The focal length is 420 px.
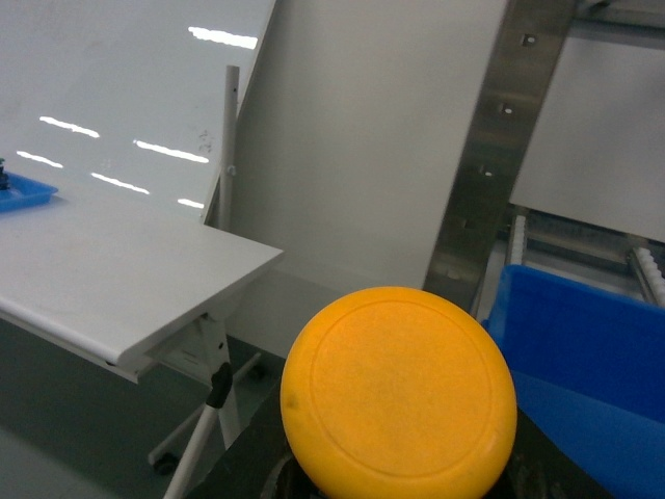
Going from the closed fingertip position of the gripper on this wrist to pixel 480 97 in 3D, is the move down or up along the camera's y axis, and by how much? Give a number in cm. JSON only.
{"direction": "up", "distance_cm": 15.4}

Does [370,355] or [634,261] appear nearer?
[370,355]

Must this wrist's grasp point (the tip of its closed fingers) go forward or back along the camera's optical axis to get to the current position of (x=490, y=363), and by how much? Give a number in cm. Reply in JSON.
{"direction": "back", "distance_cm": 3.3}

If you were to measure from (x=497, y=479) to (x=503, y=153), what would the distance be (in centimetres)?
32.9

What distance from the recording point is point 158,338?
66.6 cm

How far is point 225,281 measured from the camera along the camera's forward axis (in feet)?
2.720

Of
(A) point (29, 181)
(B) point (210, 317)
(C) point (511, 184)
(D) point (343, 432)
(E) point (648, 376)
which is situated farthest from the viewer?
(A) point (29, 181)

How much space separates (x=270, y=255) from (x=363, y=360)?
0.910 meters

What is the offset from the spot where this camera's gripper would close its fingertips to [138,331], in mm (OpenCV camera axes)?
(-326, 97, 548)

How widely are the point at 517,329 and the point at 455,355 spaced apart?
0.541m

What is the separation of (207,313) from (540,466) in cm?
86.0

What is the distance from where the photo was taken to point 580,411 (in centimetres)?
54.2

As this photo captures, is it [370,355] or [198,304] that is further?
[198,304]

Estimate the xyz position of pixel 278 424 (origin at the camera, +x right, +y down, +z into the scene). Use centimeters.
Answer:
(-1.0, 2.8, 6.9)

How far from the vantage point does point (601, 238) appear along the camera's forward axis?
1067mm

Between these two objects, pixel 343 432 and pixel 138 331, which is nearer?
pixel 343 432

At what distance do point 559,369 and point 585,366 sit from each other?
32 millimetres

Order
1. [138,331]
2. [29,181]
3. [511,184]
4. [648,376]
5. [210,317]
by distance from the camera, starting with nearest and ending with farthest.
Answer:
[511,184], [648,376], [138,331], [210,317], [29,181]

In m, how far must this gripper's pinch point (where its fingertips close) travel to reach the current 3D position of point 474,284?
0.319

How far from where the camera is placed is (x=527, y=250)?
44.27 inches

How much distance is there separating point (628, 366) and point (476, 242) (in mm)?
326

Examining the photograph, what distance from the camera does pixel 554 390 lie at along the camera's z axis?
0.564m

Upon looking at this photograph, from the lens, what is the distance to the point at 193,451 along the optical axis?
927 mm

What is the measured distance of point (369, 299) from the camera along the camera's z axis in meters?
0.073

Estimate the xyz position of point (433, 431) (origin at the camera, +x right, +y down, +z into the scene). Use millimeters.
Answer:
(14, 26, 61)

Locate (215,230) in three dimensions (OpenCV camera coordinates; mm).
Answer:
(-312, -63, 1041)

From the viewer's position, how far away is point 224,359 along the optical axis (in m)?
0.994
